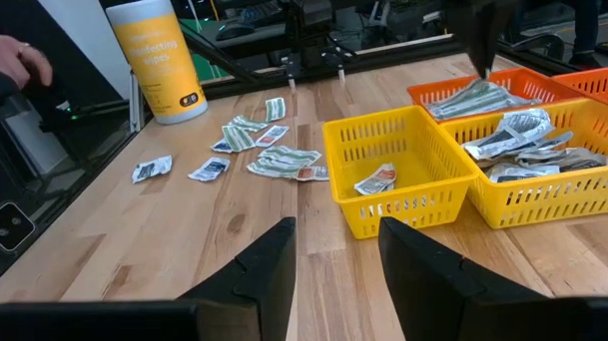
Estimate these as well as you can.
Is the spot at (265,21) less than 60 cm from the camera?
No.
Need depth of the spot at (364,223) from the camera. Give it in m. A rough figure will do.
0.27 m.
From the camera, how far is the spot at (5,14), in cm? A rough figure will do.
85 cm.
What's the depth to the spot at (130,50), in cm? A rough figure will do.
57 cm.
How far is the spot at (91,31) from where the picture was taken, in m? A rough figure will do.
1.81 m.
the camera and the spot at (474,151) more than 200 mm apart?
Yes.
